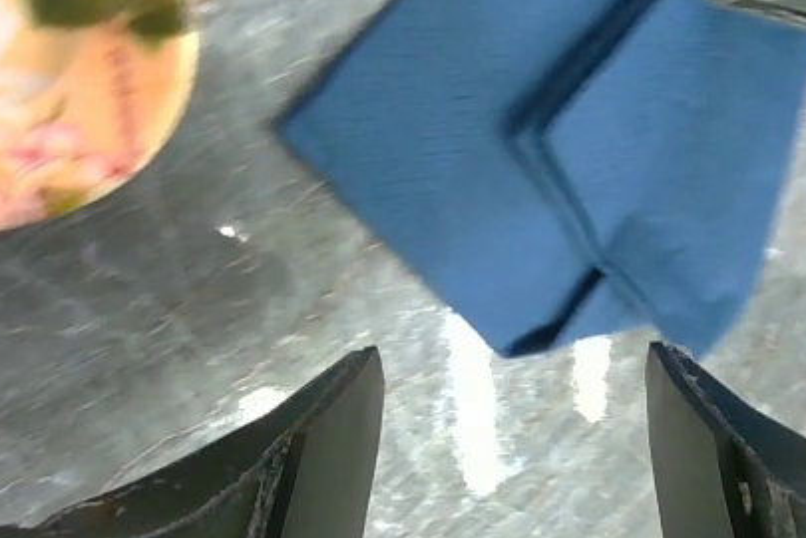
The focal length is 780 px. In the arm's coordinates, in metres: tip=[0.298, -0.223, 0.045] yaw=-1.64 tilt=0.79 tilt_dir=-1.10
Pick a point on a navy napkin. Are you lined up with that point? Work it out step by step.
Navy napkin: pixel (560, 132)
Spot straight below the gripper: (404, 292)
Offset right in the picture ≈ 0.038 m
Offset up in the picture ≈ 0.030 m
Picture right, in the arm's axes = (cos(yaw), sin(yaw)) = (cos(-1.64), sin(-1.64)) = (-0.069, -0.998)
Picture up, in the arm's axes = (-sin(yaw), cos(yaw)) = (0.998, -0.069)
Move = offset right × picture right + offset up × picture up = 0.038 × (-0.069, -0.998) + 0.030 × (0.998, -0.069) = (0.027, -0.040) m
Target = tip + move = (0.298, -0.223) + (0.027, -0.040) = (0.325, -0.263) m
Length of the move = √(0.027² + (-0.040)²) = 0.048 m
Lined up (within 0.02 m)? 0.048 ≥ 0.02, so no
